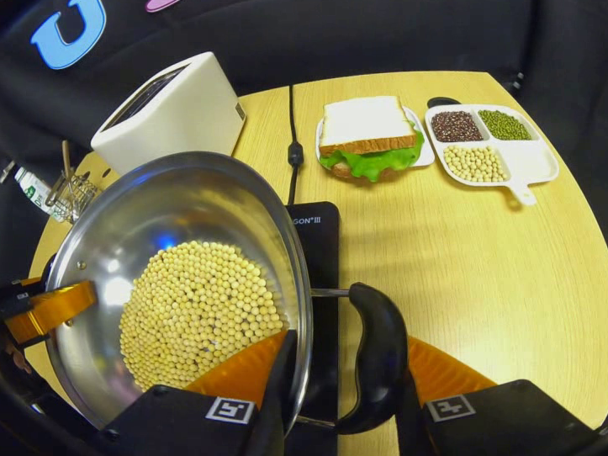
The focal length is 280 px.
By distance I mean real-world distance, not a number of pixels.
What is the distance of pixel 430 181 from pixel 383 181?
0.171ft

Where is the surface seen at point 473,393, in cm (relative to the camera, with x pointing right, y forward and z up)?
(5.2, 5.9, -6.2)

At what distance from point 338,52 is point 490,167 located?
0.495 meters

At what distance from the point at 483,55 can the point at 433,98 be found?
1.293 ft

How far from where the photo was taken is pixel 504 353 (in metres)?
0.152

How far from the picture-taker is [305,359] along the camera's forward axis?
105 mm

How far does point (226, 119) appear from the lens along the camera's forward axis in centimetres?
36.8

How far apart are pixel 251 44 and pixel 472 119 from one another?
52.0cm

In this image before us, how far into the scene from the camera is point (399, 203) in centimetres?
26.1

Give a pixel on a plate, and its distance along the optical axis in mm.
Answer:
(425, 154), 266 mm

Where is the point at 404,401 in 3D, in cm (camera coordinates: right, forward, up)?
(3.1, 7.0, -6.8)

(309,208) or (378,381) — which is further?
(309,208)

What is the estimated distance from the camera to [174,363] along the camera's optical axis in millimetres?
174

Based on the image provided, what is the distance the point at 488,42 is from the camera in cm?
40.3

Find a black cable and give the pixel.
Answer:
(294, 147)

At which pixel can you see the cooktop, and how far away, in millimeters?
[319,244], 215 millimeters

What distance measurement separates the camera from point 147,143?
0.804ft

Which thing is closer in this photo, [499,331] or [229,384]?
[229,384]

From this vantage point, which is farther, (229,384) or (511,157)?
(511,157)

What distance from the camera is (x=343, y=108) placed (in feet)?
1.010
